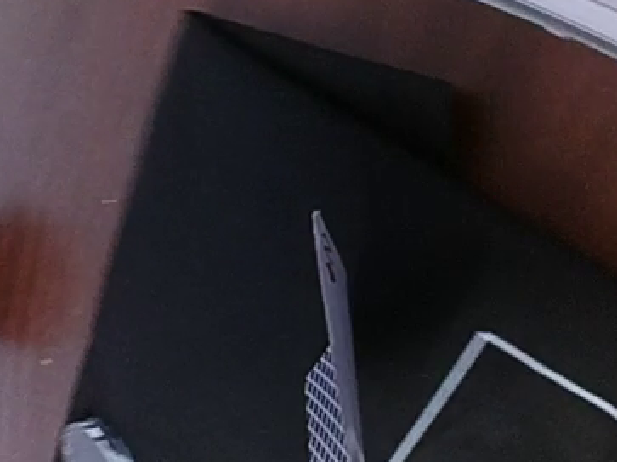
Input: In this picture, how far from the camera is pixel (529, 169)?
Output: 0.146 m from the camera.
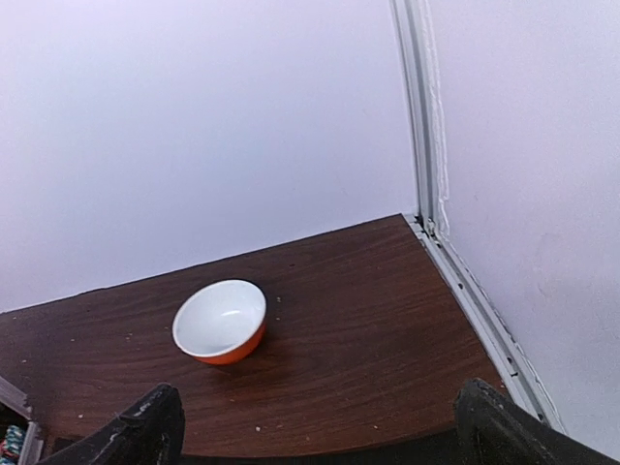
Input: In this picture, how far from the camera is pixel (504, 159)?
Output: 0.297 m from the camera.
